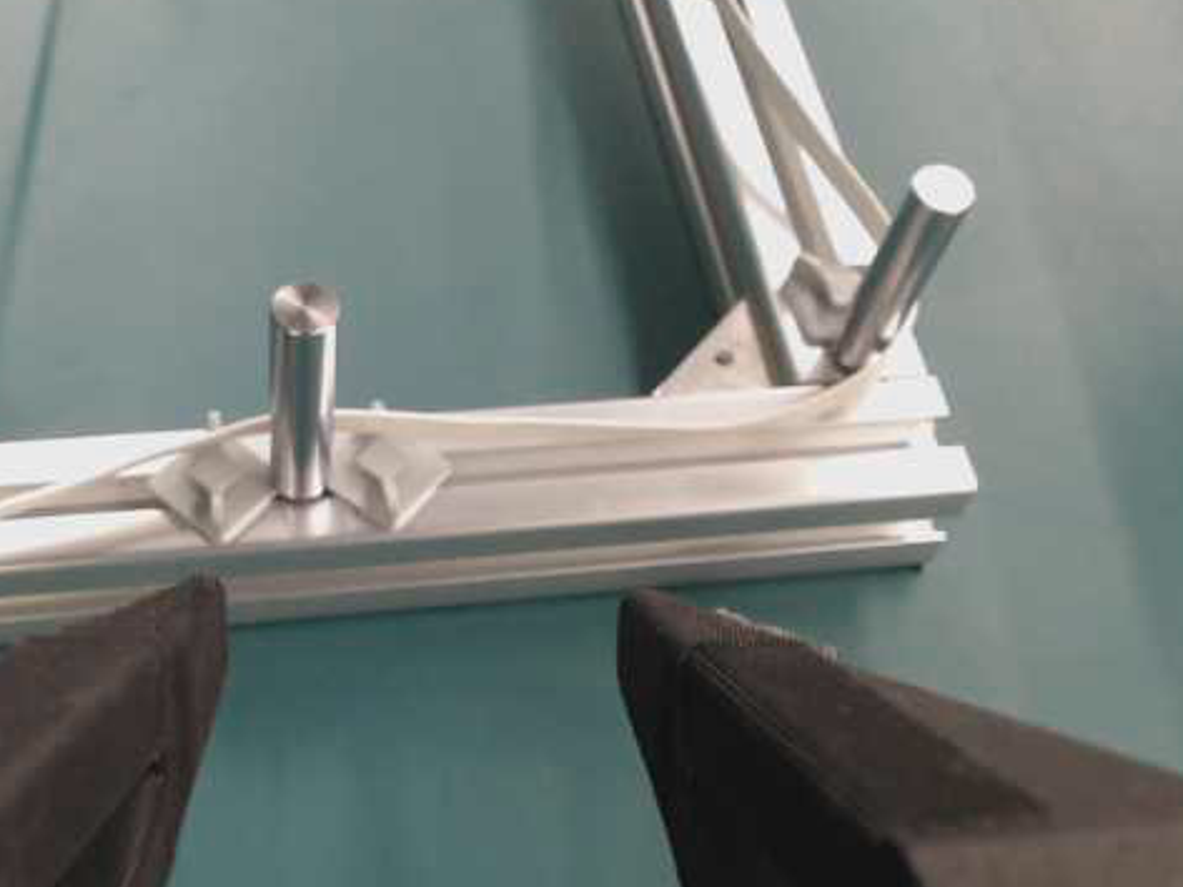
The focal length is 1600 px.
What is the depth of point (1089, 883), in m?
0.088
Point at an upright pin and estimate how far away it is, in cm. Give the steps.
Position in the image: (304, 387)
Edge pixels: (271, 393), (334, 393)
Span in the image = 334 − 271 = 63 px
Physical span ≈ 1.1 cm
Distance from the camera = focal length × physical span / span in the image = 1600 × 1.1 / 63 = 27.9 cm
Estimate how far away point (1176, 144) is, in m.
0.434
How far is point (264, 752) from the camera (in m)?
0.320
